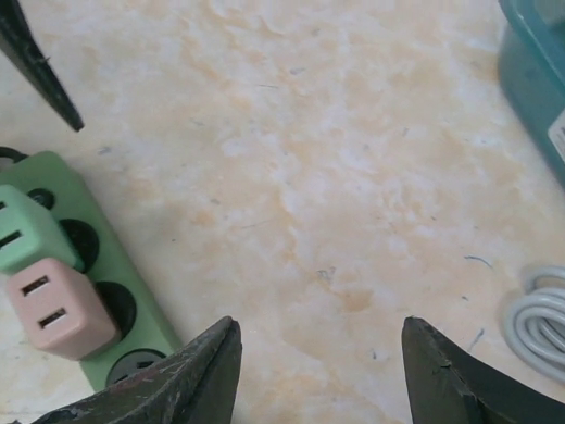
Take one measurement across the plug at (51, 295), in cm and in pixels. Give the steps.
True size ≈ 4.9 cm
Opposite edges: (34, 263), (85, 355)
Size in the image = √((85 - 34)² + (355 - 263)²) = 105 px
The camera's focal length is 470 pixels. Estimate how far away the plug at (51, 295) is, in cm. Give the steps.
Distance from the camera = focal length × true size / size in the image = 470 × 4.9 / 105 = 21.9 cm
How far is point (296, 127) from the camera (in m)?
0.327
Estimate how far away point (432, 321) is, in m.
0.294
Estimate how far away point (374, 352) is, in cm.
28.6
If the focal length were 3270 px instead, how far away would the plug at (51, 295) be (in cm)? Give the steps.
Distance from the camera = focal length × true size / size in the image = 3270 × 4.9 / 105 = 152.6 cm
